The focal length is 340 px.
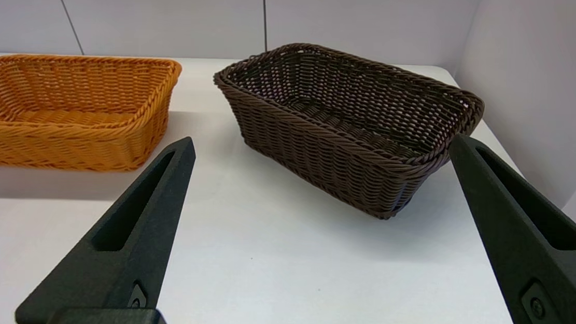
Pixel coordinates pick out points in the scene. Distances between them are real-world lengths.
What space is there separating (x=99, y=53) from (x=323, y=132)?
605 millimetres

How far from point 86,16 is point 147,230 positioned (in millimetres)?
736

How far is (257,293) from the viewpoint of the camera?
0.284 metres

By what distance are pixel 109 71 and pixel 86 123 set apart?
0.085m

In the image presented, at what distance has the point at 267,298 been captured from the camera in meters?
0.279

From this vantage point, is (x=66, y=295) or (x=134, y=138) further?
(x=134, y=138)

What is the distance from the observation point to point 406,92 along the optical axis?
426 millimetres

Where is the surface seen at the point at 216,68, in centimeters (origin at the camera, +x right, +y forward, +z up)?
(-13.9, 65.4, 18.2)

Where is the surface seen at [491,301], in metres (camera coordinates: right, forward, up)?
(0.168, 0.274, -0.116)

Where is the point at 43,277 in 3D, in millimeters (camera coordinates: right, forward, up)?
(-218, 298, -103)

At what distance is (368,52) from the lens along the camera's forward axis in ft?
2.141

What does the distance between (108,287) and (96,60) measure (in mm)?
507

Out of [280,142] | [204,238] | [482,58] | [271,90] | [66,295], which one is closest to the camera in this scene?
[66,295]

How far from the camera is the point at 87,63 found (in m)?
0.482

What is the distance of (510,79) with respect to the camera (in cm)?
48.2

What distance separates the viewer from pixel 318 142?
33.6 centimetres

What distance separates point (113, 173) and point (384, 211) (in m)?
0.322

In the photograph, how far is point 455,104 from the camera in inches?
15.38

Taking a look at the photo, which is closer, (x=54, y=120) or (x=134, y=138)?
(x=134, y=138)

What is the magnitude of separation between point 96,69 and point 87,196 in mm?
211

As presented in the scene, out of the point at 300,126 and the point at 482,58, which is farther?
the point at 482,58

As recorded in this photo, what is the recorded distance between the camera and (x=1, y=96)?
0.484 meters

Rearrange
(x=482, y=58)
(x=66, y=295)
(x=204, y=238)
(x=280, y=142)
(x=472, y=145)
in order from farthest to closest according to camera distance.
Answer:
(x=482, y=58), (x=280, y=142), (x=204, y=238), (x=472, y=145), (x=66, y=295)
